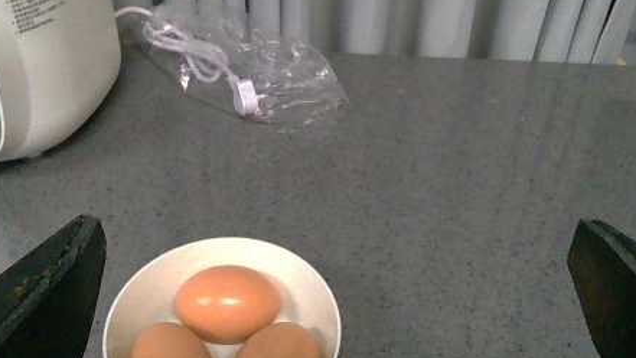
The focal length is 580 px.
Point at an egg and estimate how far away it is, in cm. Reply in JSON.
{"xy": [230, 300], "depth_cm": 30.6}
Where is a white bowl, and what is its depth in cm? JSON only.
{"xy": [114, 331], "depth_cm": 28.7}
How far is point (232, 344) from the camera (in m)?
0.31
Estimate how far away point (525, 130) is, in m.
0.53
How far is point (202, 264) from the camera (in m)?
0.33
